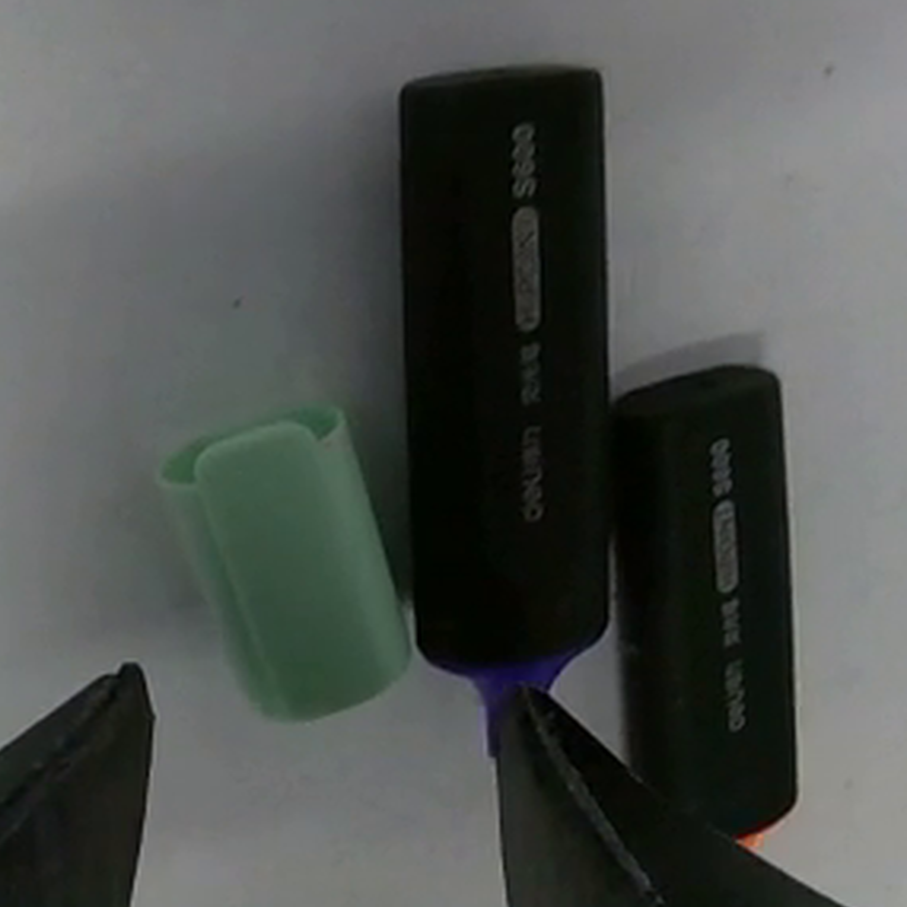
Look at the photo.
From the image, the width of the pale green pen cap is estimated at 23 millimetres.
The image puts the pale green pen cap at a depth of 146 millimetres.
